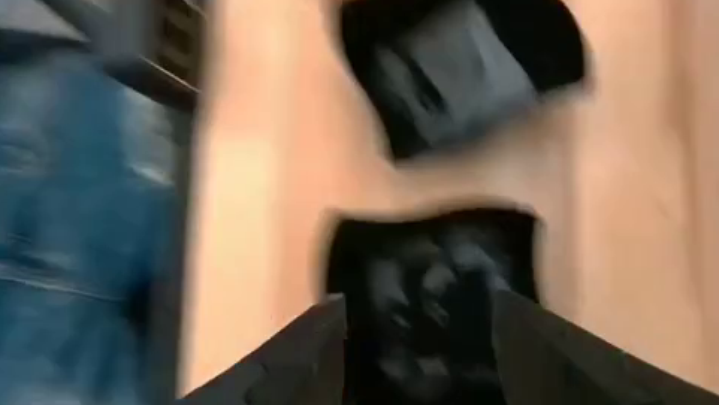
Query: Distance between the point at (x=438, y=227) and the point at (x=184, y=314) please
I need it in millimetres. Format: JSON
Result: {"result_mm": 138}
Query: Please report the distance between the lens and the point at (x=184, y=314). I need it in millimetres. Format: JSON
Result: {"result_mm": 241}
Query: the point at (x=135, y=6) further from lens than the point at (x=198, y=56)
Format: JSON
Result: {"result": false}
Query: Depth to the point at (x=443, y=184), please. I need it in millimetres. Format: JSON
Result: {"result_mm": 220}
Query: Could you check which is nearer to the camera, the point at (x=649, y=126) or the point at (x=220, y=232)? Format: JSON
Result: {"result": "point at (x=649, y=126)"}
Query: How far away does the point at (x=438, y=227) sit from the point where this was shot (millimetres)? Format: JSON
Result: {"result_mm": 188}
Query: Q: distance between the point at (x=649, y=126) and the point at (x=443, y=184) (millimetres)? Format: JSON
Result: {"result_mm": 92}
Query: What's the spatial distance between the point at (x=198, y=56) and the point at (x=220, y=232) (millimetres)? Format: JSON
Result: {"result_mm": 90}
